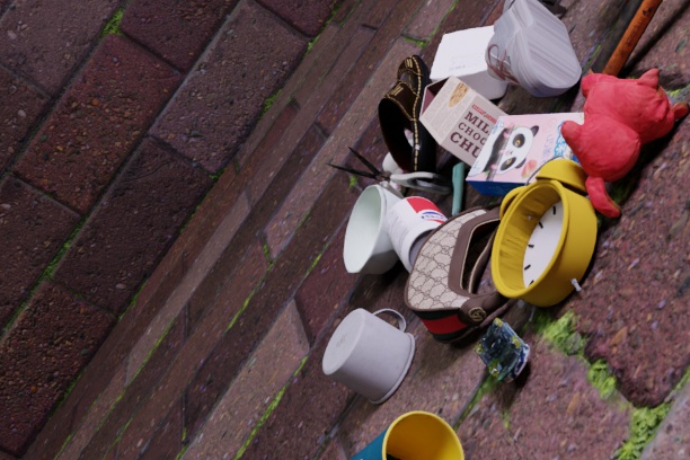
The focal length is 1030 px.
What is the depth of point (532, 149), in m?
1.060
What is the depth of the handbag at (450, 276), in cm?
105.9
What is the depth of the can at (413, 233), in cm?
119.5
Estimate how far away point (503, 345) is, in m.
0.900
